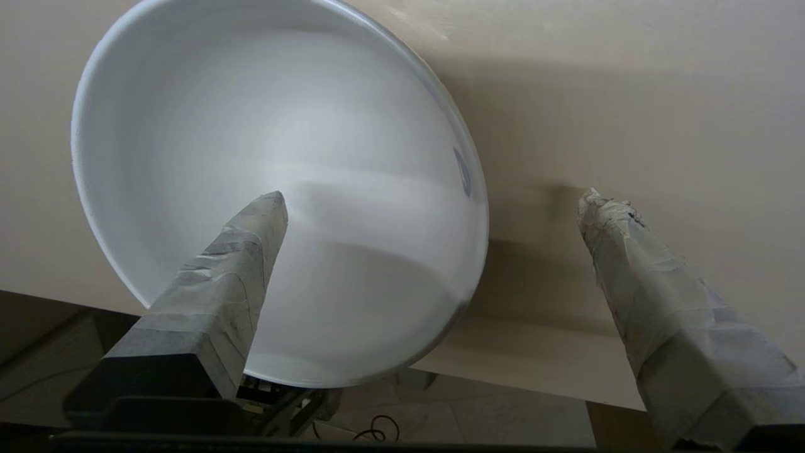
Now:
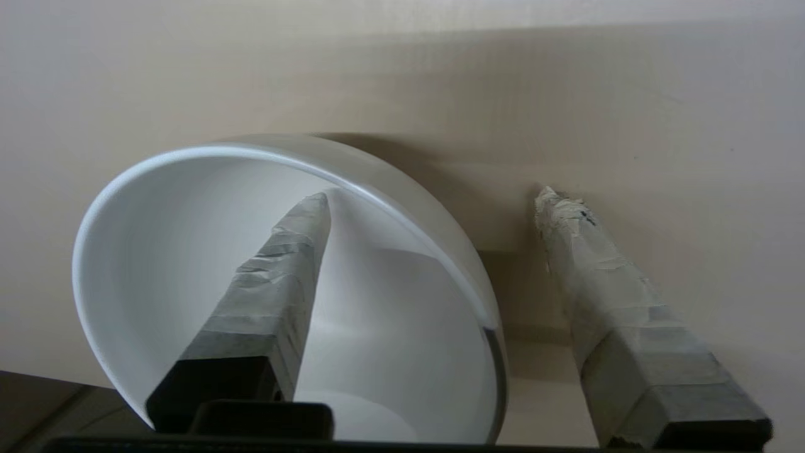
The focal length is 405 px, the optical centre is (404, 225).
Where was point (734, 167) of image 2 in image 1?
[687, 101]
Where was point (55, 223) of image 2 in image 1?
[29, 122]
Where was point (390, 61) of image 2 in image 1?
out of view
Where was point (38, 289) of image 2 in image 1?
[2, 195]
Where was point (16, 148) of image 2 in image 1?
out of view
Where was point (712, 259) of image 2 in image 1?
[662, 189]
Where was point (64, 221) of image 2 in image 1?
[40, 120]
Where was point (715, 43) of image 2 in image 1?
out of view
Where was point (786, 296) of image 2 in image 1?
[721, 227]
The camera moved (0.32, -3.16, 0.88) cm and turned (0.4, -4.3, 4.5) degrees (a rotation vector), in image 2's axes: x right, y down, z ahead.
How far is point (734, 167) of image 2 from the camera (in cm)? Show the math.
In image 1: (687, 101)
Lens distortion: small
Without the rotation = (687, 101) rotated by (-0.4, 4.3, -4.5) degrees = (723, 73)
Shift in y = 73 - 167 = -94 px
Pixels from centre = 73 - 225 = -152 px
Depth = (focal length * move down - pixels from centre * move ahead) / shift = (405 * (-3.16) - (-152) * 0.88) / (-94) = (-1279.8 - (-133.76)) / (-94) = -1146.04 / (-94) = 12.2 cm
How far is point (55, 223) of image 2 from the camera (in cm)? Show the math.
In image 1: (29, 122)
Lens distortion: small
Without the rotation = (29, 122) rotated by (-0.4, 4.3, -4.5) degrees = (76, 158)
Shift in y = 158 - 223 = -65 px
Pixels from centre = 158 - 225 = -67 px
Depth = (focal length * move down - pixels from centre * move ahead) / shift = (405 * (-3.16) - (-67) * 0.88) / (-65) = (-1279.8 - (-58.96)) / (-65) = -1220.84 / (-65) = 18.8 cm
